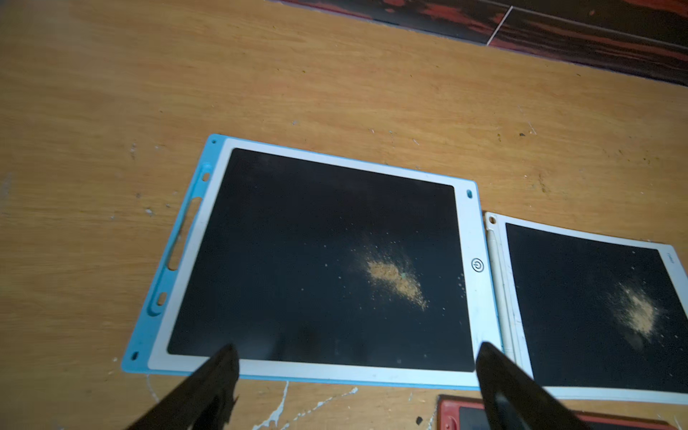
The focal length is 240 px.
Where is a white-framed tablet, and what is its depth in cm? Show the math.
Pixel: (591, 293)
Edges: (582, 398), (589, 233)
Span in the image = √((589 − 582)² + (398 − 233)²) = 165 px
Actual span ≈ 16.3 cm
Distance from the camera = focal length × actual span ÷ span in the image = 240 × 16.3 ÷ 165 = 23.7 cm
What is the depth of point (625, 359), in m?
0.23
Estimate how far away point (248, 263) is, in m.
0.20
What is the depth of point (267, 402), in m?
0.17
